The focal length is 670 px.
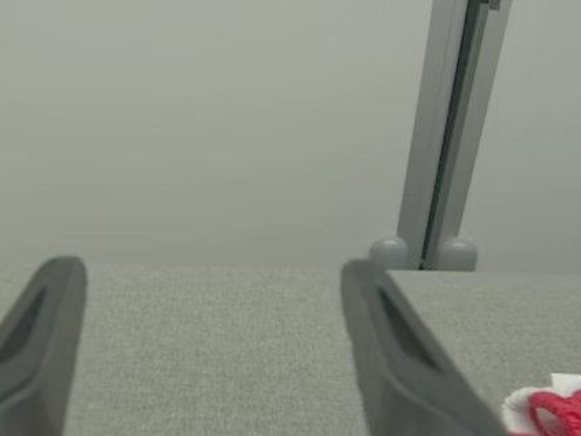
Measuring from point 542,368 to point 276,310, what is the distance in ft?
0.422

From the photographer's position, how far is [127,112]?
615mm

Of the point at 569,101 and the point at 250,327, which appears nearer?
the point at 250,327

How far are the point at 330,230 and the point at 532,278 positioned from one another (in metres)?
0.294

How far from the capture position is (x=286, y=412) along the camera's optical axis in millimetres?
275

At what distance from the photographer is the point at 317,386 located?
11.49 inches

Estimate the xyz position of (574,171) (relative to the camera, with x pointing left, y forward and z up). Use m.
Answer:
(-0.271, 0.667, 0.044)

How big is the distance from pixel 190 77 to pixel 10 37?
6.41 inches

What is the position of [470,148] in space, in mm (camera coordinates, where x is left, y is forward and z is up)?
(-170, 654, 65)

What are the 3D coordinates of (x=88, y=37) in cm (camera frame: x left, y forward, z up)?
(17.8, 58.3, 15.9)

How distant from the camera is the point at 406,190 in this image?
26.35 inches

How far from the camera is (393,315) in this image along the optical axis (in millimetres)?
92

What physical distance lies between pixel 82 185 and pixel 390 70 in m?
0.310

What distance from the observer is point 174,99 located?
2.006ft

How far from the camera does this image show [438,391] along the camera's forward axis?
78mm

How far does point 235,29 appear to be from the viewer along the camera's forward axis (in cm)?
58.7

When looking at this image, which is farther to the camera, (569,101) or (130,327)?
(569,101)

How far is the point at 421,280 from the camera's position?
39.8cm

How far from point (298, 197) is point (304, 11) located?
0.581ft

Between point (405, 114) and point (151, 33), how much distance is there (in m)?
0.241
